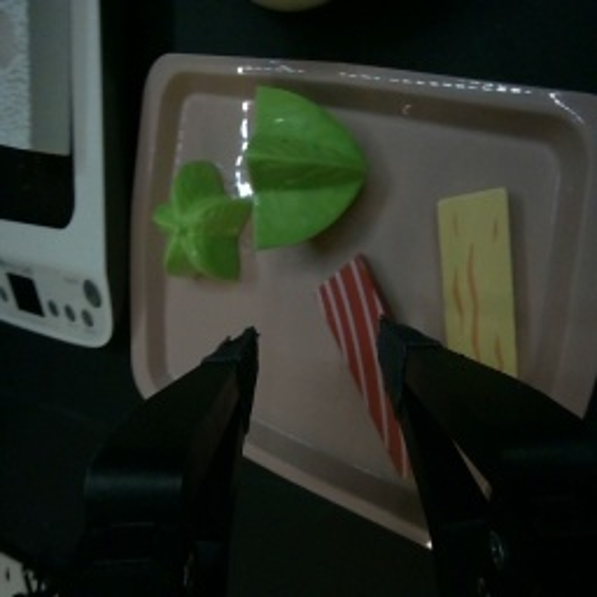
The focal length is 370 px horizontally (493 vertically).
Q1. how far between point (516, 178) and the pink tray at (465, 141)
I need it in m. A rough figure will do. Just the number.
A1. 0.03

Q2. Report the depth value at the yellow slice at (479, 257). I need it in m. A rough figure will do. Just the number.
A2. 0.18

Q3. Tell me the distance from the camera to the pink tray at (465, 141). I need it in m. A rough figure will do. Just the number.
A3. 0.18

